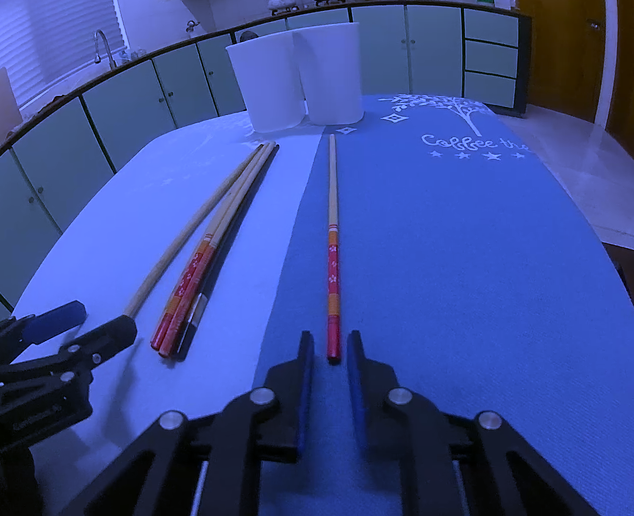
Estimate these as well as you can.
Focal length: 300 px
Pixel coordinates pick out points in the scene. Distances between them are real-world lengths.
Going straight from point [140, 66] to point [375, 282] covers 1789 mm.
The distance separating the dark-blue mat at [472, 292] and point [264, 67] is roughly 309 mm.
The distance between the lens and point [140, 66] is 1154 mm.
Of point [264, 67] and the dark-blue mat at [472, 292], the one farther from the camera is point [264, 67].
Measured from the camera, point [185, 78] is 1493 mm away.
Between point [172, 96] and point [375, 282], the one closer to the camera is point [375, 282].
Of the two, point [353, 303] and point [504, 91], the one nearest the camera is point [353, 303].
